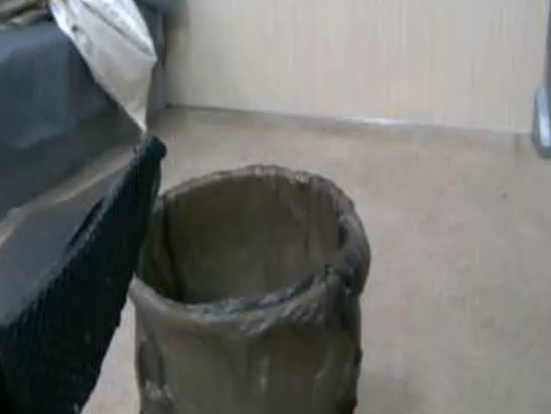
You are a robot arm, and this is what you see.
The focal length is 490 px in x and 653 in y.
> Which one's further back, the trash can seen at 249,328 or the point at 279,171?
the point at 279,171
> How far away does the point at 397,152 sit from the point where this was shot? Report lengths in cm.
~134.3 cm
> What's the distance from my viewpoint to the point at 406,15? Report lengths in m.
~1.384 m
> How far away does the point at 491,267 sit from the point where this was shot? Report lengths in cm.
~90.1 cm
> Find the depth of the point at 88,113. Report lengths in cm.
~134.6 cm
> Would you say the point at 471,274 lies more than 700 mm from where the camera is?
yes
